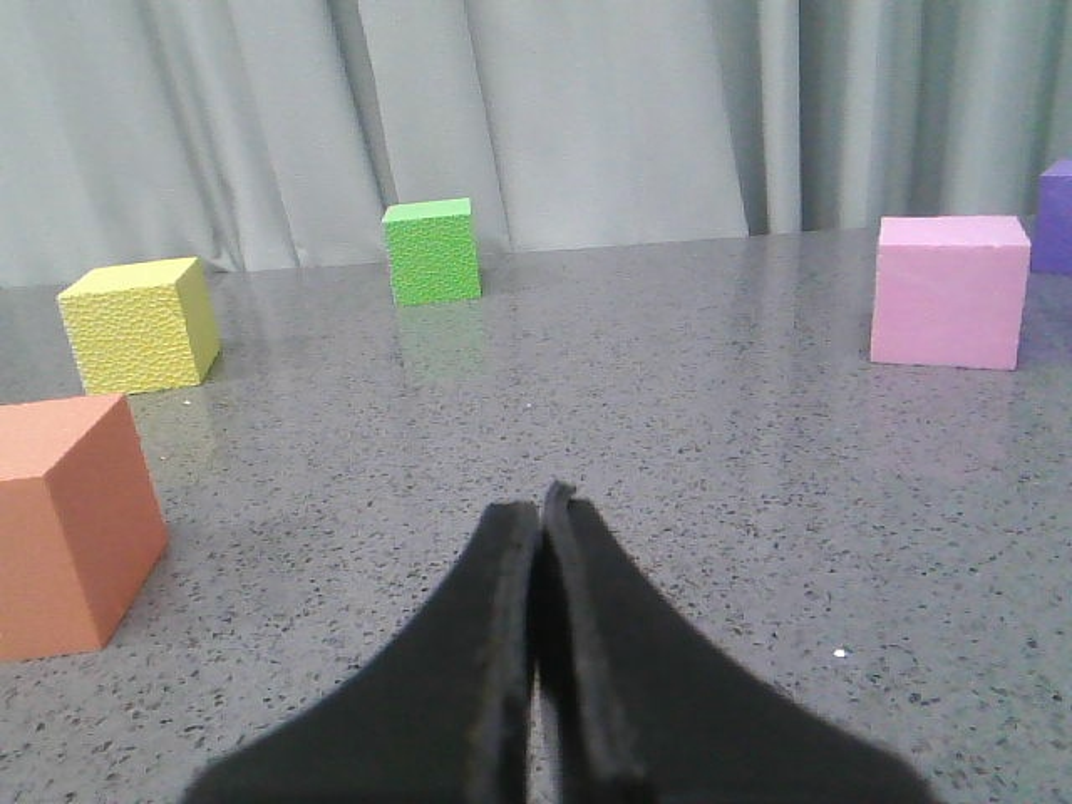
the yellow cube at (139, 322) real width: 8 cm
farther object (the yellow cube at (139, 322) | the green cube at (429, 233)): the green cube
